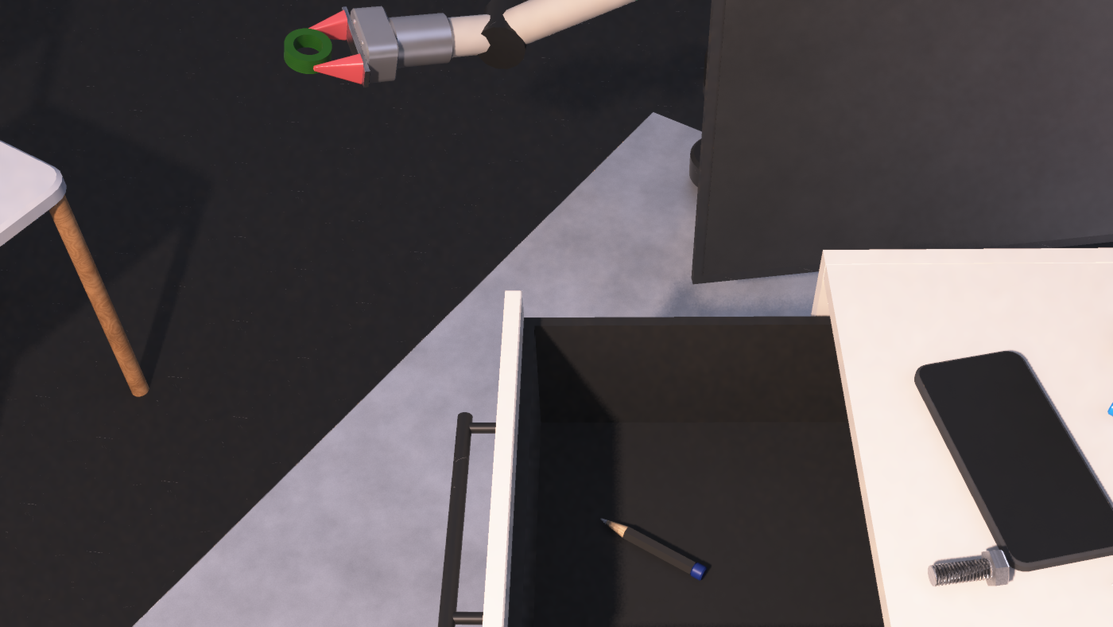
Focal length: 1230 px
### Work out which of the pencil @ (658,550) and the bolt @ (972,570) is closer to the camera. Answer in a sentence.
Of the two, the pencil @ (658,550) and the bolt @ (972,570), the one nearest the camera is the bolt.

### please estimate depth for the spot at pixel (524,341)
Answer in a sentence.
The spot at pixel (524,341) sits 86.5cm from the camera.

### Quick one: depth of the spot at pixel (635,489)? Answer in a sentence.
The distance between the lens and the spot at pixel (635,489) is 91.3cm.

